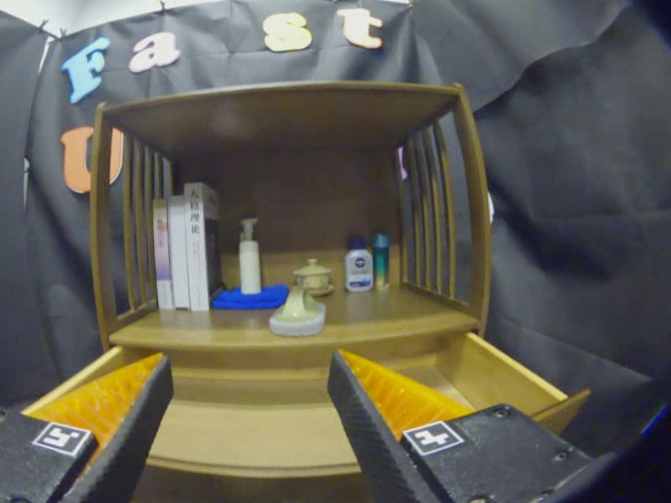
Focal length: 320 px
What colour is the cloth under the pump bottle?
The cloth is blue.

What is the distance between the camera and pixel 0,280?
63 centimeters

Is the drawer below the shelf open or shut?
Open

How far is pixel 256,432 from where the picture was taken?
35 centimeters

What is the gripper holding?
Nothing

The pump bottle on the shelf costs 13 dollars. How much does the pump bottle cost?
The pump bottle costs 13 dollars.

